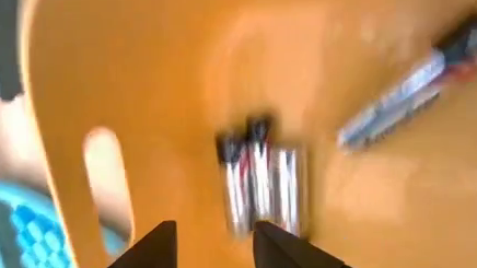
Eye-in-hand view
- Find the gripper displacement, left-right and up-down in the camera view, that aligns it with the silvery battery @ (x=233, y=159). I need it in centimetres. Tell me briefly.
- The offset is 0.9 cm right and 1.1 cm up.
